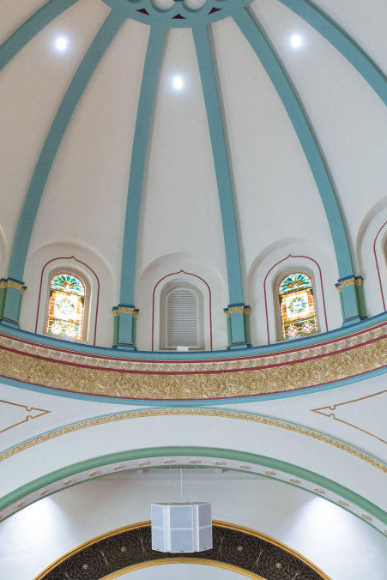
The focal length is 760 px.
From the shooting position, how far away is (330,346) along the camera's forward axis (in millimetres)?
11727

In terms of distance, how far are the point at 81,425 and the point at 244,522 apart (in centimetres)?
410

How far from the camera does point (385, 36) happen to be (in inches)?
463

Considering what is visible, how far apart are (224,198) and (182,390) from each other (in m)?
3.42

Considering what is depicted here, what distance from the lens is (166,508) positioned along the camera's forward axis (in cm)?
1181

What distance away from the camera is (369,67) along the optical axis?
12.0m

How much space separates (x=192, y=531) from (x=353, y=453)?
2795mm

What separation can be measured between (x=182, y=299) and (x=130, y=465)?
10.5ft

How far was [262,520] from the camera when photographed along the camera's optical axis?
13767 mm

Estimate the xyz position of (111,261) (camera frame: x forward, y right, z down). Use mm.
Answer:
(13322, -1423, -490)

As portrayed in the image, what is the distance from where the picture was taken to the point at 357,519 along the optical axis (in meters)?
13.4

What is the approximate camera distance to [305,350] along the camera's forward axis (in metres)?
11.9

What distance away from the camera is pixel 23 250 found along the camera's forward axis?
498 inches

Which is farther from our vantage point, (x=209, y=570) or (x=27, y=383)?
(x=209, y=570)

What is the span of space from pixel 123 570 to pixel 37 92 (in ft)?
27.8

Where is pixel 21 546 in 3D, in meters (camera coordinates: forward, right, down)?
(13.29, -3.12, 4.64)

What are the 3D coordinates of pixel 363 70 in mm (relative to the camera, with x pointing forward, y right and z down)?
(12028, 2581, -3311)

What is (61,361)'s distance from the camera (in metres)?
11.8

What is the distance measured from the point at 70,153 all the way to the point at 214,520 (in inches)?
277
